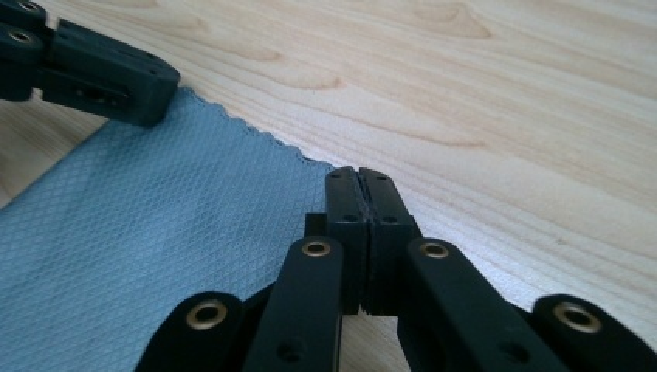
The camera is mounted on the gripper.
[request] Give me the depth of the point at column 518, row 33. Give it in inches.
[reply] Approx. 6.2 inches.
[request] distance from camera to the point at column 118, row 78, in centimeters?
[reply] Approx. 12.0 centimeters.
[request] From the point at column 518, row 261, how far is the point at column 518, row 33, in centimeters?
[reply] Approx. 11.3 centimeters.
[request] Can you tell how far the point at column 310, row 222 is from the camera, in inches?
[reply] Approx. 3.4 inches.
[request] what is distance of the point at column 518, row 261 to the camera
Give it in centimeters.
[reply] Approx. 10.9 centimeters.
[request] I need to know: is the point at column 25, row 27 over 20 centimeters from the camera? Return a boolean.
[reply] False
